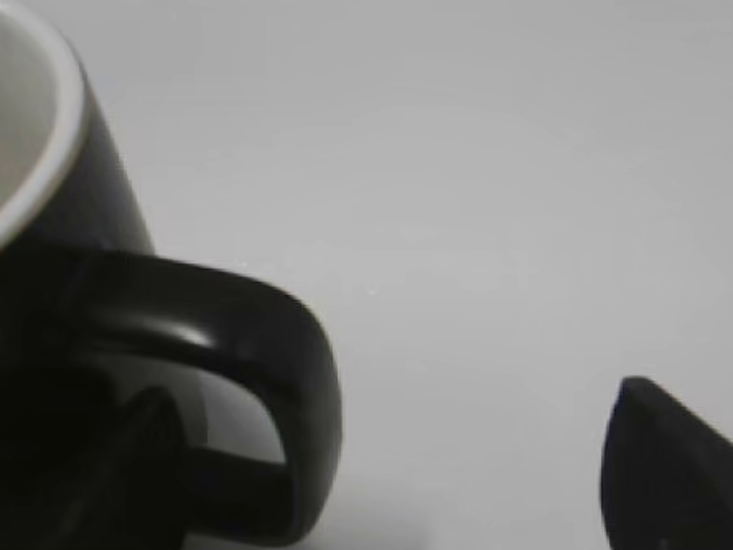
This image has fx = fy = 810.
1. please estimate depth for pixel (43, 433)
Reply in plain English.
Relative to the camera, pixel (43, 433) sits at a depth of 4.1 inches.
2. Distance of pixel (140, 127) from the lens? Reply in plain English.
The distance between the lens and pixel (140, 127) is 9.3 inches.
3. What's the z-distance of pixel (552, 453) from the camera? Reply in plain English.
Along the camera's viewing axis, pixel (552, 453) is 6.6 inches out.
